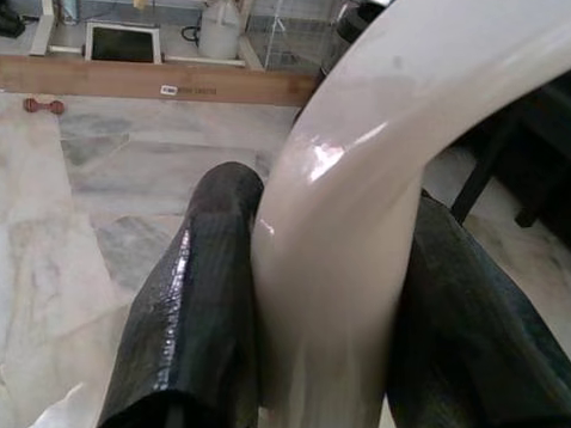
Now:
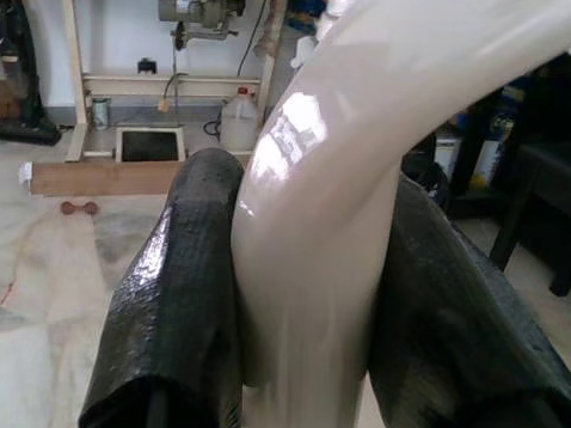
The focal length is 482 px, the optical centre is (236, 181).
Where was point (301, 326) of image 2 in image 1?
moved
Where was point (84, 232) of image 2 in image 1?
[49, 132]
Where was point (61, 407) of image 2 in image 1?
[22, 307]
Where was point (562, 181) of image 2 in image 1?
[554, 110]
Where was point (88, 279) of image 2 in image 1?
[53, 181]
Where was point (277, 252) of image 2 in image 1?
moved
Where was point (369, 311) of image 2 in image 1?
on the gripper
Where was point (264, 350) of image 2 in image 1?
on the gripper
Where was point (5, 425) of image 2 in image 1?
out of view
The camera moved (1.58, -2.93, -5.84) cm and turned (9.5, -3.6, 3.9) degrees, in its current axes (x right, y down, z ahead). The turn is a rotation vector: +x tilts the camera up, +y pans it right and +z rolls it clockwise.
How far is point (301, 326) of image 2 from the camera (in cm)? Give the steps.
Same point in image 1: it moved, so can't triangulate
Depth ~ 6.5 cm
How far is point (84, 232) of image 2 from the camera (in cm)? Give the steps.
Same point in image 1: (49, 132)
Lens distortion: small
Corrected for the turn = (49, 132) rotated by (-9.5, 3.6, -3.9) degrees = (83, 224)
Disparity in y = 224 - 232 = -8 px, too small to triangulate
Depth ~ 135.8 cm
